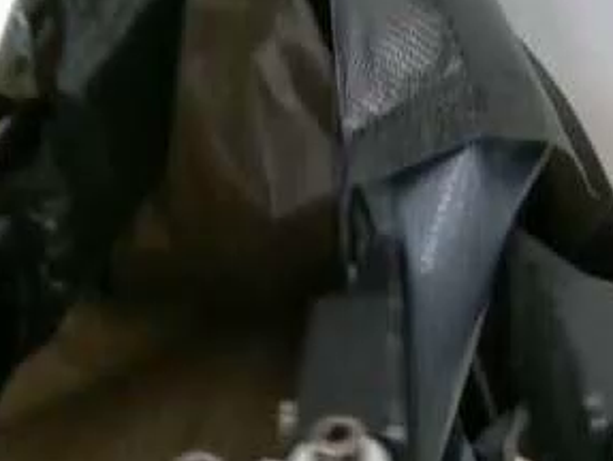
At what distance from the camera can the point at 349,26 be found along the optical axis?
5.50 inches

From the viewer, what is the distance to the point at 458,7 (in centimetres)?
13.5

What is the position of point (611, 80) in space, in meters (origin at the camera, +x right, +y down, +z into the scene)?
(0.118, -0.044, 0.259)

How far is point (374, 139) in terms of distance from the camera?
133 millimetres

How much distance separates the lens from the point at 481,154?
0.125m

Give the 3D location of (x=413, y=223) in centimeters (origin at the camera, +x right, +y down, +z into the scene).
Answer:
(2.0, -0.1, 12.7)

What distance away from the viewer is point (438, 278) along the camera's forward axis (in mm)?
121

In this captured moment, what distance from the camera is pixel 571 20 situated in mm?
260

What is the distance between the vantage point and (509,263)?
4.83 inches

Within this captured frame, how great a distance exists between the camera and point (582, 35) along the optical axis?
26.0 centimetres

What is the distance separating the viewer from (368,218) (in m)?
0.130
